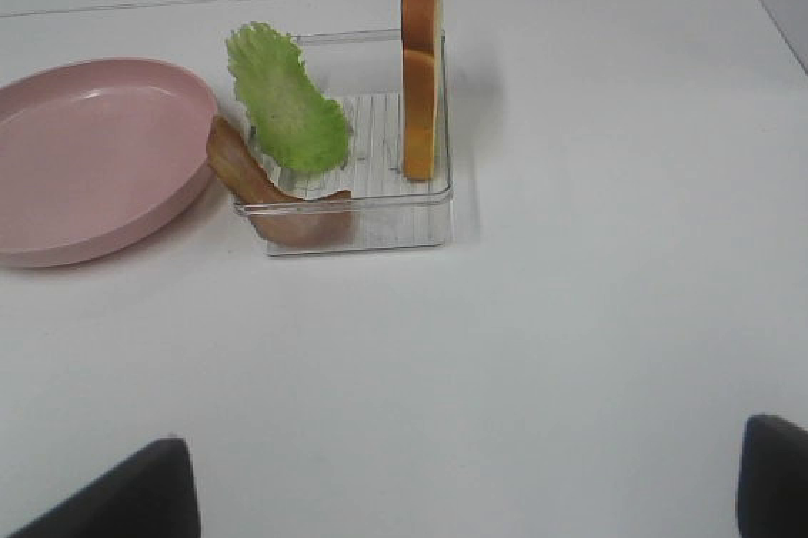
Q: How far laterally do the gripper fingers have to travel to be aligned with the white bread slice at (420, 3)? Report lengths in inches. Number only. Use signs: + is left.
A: 0.5
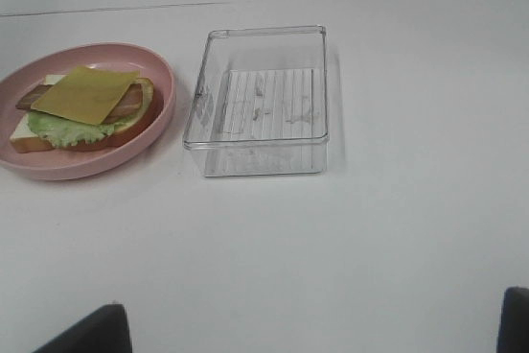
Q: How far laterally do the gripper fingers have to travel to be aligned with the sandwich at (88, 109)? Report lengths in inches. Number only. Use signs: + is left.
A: 8.1
